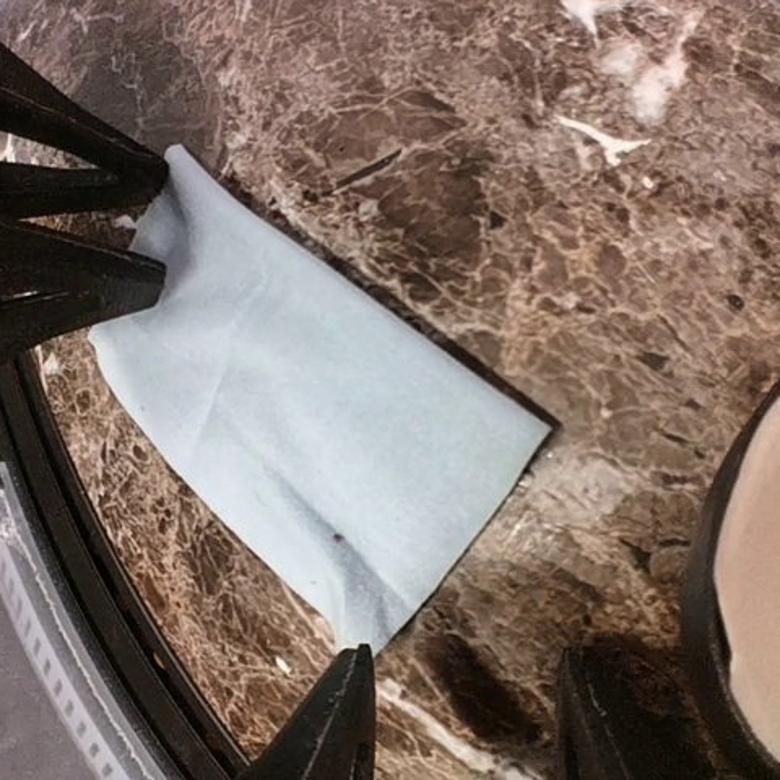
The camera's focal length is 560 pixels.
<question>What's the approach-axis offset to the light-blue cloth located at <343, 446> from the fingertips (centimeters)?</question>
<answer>About 3.7 centimeters</answer>
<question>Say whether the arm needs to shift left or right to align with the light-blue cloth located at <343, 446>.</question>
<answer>Left</answer>
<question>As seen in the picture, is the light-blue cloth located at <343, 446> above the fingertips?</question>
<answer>Yes</answer>
